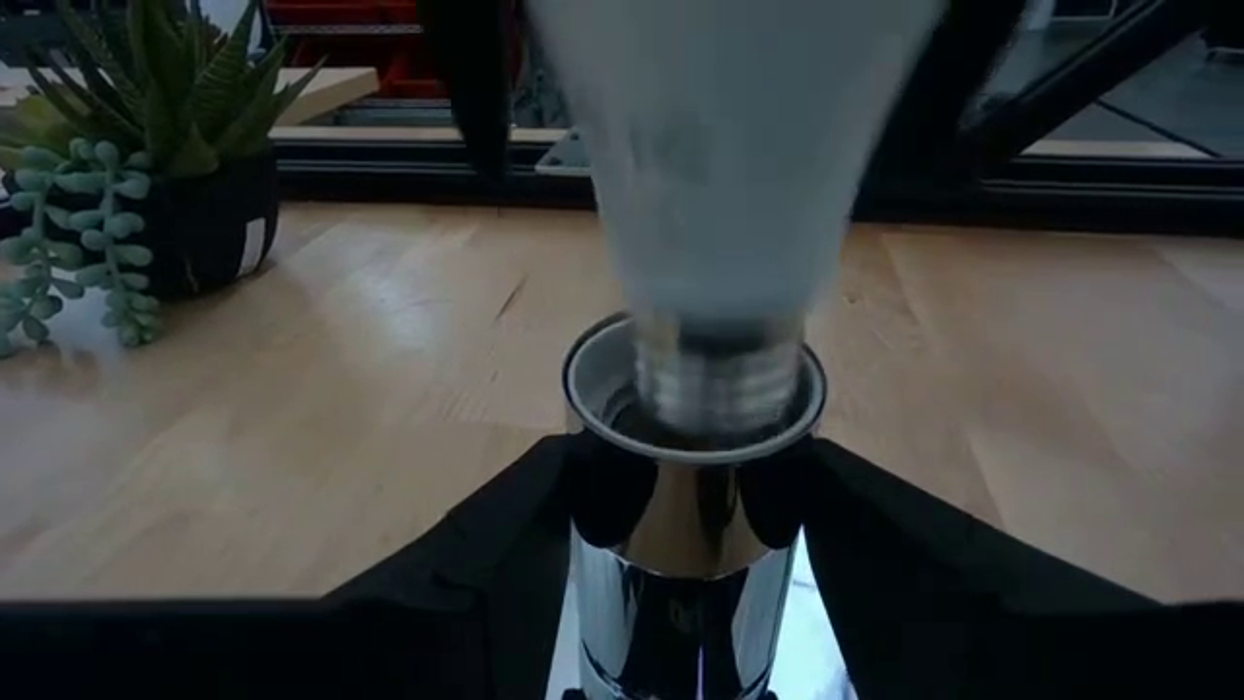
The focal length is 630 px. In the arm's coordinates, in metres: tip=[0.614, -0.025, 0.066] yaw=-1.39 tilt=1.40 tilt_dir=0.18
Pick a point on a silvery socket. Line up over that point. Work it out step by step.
Silvery socket: at (679, 535)
Where the gripper would land: (672, 666)
Gap right in the image ≈ -0.003 m
Gap up in the image ≈ -0.023 m (measured parallel to the ground, though from here the point appears above the landing spot)
Image right, in the arm's axes = (cos(yaw), sin(yaw)) = (cos(-1.39), sin(-1.39)) = (0.180, -0.984)
Image up, in the arm's axes = (-sin(yaw), cos(yaw)) = (0.984, 0.180)
Move = gap right × image right + gap up × image up = -0.003 × (0.180, -0.984) + (-0.023) × (0.984, 0.180) = (-0.023, -0.001) m
Target = tip + move = (0.614, -0.025) + (-0.023, -0.001) = (0.591, -0.026) m
Distance to move = √((-0.023)² + (-0.001)²) = 0.023 m
Lined up before moving (within 0.02 m)? 0.023 ≥ 0.02, so no
